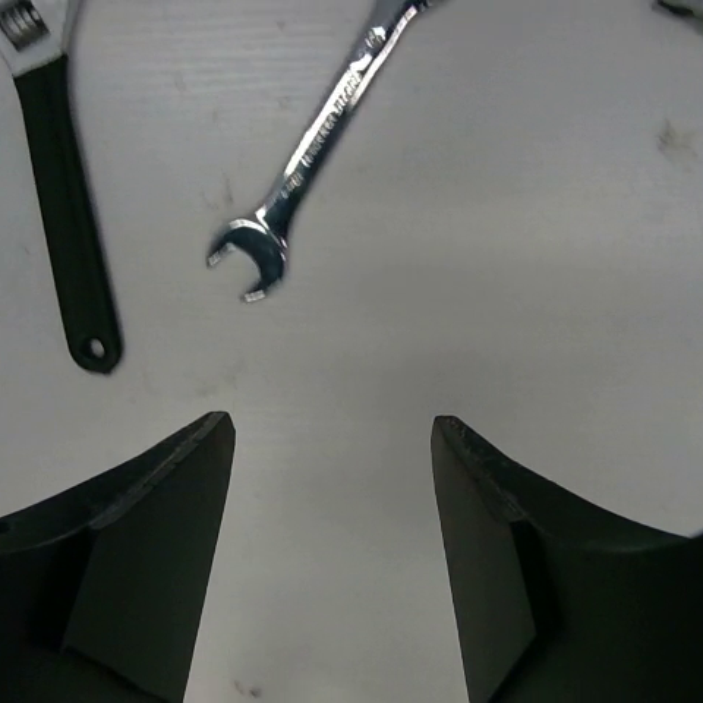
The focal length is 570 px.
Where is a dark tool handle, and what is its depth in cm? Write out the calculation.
Pixel: (84, 292)
Endpoints: (40, 68), (100, 372)
Size in pixels = √((100 − 40)² + (372 − 68)²) = 310 px
Physical size ≈ 13.0 cm
Depth = focal length × physical size / size in pixels = 570 × 13.0 / 310 = 23.9 cm
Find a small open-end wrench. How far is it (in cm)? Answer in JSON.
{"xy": [262, 233], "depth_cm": 25.3}
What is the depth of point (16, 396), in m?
0.276
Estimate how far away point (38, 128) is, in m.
0.235
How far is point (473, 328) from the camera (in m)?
0.265
